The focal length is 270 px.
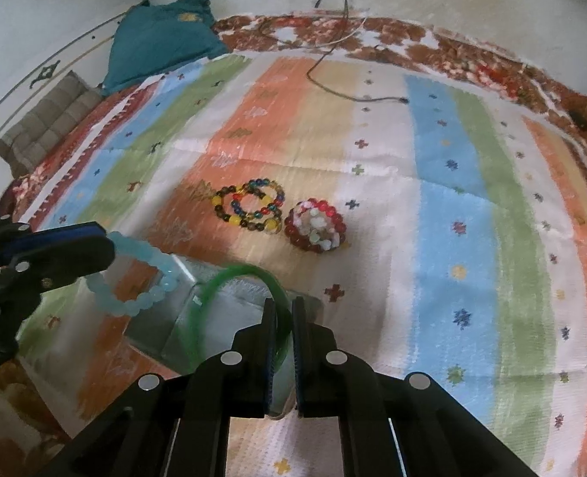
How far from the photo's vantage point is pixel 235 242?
290 millimetres

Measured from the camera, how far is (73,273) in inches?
3.28

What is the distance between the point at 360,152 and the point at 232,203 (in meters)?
0.191

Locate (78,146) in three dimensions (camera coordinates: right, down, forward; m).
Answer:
(-0.515, -0.225, 0.456)

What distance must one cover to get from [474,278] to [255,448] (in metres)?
0.279

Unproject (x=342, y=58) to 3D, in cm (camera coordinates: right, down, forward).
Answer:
(12.6, -46.0, 55.6)

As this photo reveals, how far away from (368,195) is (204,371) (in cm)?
28.7

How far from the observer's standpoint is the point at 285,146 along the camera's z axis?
372 millimetres

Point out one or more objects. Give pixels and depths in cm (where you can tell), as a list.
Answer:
- striped woven cloth (440, 185): 31.3 cm
- clear rectangular plastic box (184, 319)
- thin green glass-like bangle (220, 290)

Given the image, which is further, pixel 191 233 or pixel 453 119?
pixel 453 119

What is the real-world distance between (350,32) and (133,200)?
0.776 m

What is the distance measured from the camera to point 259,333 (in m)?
0.090

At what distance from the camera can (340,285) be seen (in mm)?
257

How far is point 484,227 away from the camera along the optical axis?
10.92 inches

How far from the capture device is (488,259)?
256 mm

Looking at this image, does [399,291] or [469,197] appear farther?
[469,197]

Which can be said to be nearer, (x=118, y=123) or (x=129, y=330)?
(x=129, y=330)

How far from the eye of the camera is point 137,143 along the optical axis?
1.368 feet
